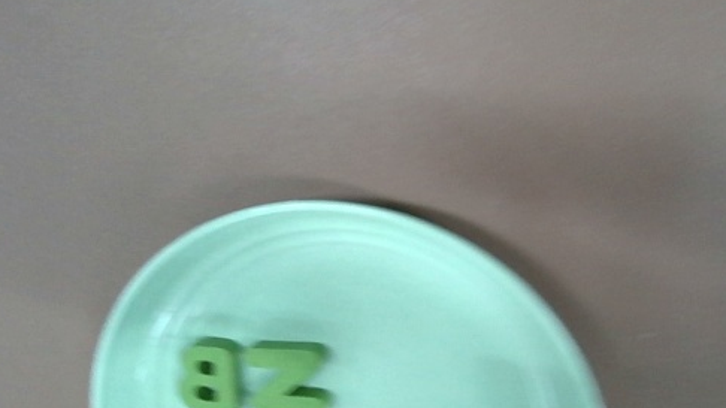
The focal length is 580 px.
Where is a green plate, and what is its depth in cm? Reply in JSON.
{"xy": [432, 335], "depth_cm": 22.5}
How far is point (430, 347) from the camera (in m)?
0.227
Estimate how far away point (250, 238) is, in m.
0.213
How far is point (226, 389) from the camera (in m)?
0.235
